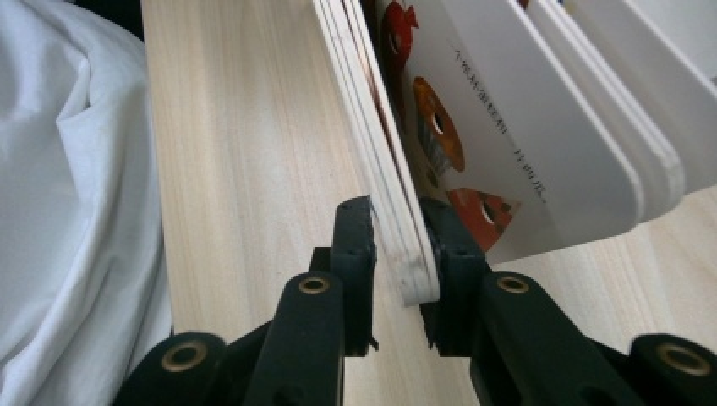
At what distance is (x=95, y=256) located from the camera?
0.199 m

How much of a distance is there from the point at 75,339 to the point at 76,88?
14.8cm

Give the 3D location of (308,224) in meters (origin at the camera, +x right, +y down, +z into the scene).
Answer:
(-0.026, 0.011, 0.191)

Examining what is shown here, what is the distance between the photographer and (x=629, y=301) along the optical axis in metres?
0.167

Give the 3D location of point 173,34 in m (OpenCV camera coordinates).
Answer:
(-0.116, -0.106, 0.230)

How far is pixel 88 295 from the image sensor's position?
0.646 feet

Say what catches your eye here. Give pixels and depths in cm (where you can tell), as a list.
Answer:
- pale wooden table [246,170]: 20.2 cm
- white garment [75,210]: 21.2 cm
- white board picture book [509,127]

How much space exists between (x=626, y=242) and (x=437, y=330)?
0.477 ft

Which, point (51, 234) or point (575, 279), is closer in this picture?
point (575, 279)

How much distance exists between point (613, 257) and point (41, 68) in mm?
331

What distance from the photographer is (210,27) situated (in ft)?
0.750

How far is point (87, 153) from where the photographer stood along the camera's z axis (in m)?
0.212

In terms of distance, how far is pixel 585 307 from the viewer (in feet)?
0.554

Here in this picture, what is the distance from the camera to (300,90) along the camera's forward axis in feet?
0.692

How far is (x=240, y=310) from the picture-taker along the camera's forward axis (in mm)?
184

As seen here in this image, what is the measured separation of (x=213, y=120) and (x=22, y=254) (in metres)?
0.125

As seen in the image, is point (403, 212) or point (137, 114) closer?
point (403, 212)

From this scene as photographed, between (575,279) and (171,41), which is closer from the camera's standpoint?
(575,279)
